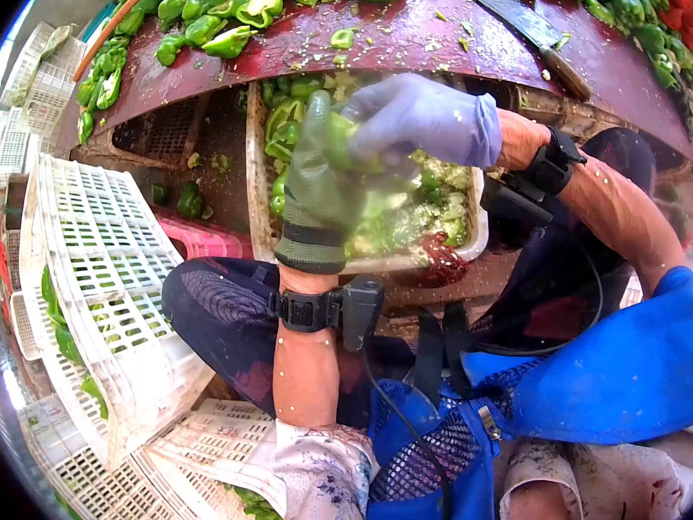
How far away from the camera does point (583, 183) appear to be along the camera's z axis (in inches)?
5.78

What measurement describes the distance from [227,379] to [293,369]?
0.105m

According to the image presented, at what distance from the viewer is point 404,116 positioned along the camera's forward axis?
0.167 metres

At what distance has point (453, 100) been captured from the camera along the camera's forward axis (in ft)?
0.506

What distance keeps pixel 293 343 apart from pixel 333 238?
102 mm

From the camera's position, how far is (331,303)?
241mm

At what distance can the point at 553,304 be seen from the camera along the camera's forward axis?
0.256m

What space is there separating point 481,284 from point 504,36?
555mm

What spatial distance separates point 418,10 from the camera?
0.861 feet

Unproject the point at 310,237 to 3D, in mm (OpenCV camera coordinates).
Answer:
(-30, -18, 222)

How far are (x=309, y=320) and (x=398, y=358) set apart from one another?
0.161 m

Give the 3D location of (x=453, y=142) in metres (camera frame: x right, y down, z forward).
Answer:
(0.075, -0.083, 0.169)

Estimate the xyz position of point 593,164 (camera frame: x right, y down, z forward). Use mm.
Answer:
(195, -73, 139)

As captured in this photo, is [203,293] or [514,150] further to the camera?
[203,293]

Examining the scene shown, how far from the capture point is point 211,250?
51.8 cm

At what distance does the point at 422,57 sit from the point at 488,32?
0.124 metres

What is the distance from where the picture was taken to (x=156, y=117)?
0.749m

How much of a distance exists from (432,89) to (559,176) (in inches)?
4.70

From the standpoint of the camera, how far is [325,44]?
295 mm
